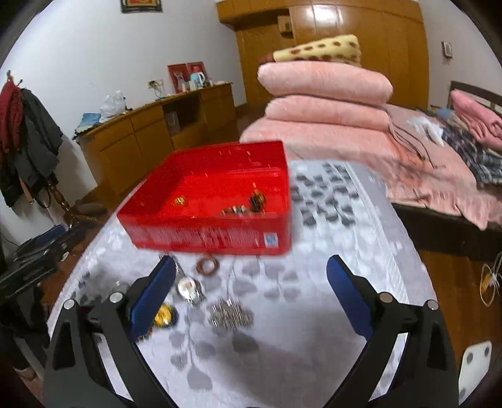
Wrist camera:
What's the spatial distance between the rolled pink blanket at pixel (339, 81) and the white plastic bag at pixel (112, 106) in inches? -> 65.6 in.
